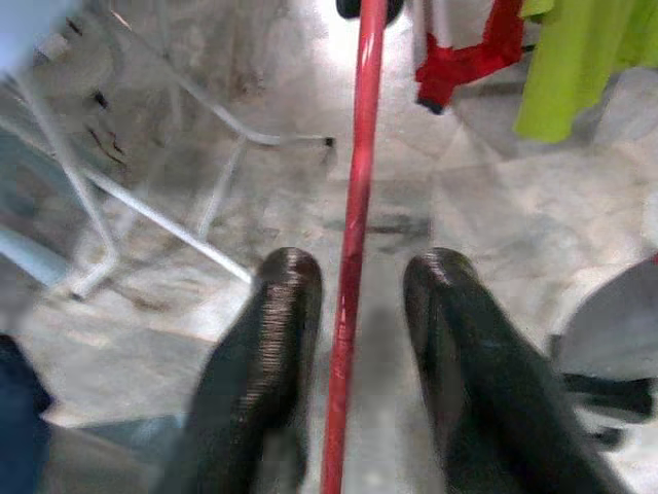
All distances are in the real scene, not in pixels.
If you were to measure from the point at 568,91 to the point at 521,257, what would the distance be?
12.64 inches

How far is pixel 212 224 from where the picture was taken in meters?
1.060

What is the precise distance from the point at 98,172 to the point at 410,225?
63.0 cm

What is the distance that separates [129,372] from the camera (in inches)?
35.62

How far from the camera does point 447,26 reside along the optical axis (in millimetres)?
671

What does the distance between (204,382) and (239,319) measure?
1.3cm

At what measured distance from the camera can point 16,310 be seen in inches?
41.87

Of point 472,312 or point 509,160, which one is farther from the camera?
point 509,160

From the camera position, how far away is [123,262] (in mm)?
1063

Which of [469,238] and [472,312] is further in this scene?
[469,238]

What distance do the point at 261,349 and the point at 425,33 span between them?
0.771m

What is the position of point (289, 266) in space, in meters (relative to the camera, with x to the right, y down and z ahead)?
(-0.009, 0.004, 0.085)

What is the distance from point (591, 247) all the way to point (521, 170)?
0.764 ft

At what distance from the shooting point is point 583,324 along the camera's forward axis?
1.296 feet

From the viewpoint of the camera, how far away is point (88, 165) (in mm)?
724

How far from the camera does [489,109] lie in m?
1.079

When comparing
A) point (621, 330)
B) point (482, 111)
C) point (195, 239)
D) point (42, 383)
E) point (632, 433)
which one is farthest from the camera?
point (482, 111)

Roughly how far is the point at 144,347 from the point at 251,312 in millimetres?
972

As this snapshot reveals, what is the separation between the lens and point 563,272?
81.8cm

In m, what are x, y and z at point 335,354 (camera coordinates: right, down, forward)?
(0.001, 0.028, 0.106)

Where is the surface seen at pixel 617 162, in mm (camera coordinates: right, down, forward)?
(634, -186, 918)

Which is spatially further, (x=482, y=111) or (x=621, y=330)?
(x=482, y=111)

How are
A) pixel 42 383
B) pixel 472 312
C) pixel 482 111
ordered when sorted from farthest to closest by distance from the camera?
1. pixel 482 111
2. pixel 42 383
3. pixel 472 312
